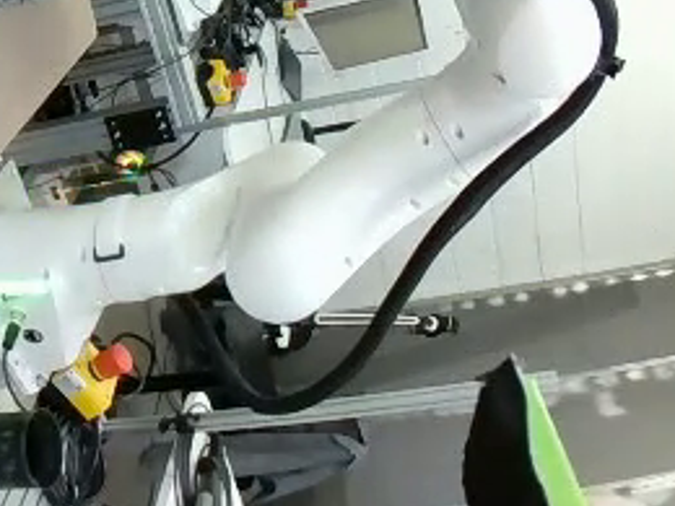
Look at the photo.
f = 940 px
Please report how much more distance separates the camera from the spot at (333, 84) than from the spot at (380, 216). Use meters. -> Estimated 2.42 metres.
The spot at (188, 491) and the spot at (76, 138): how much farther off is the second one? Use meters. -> Something like 0.80 metres.
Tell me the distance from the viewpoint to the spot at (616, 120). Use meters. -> 3.57 metres, roughly.
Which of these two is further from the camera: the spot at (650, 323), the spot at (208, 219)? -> The spot at (650, 323) is farther.
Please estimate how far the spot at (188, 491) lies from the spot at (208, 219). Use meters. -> It comes to 0.51 metres.
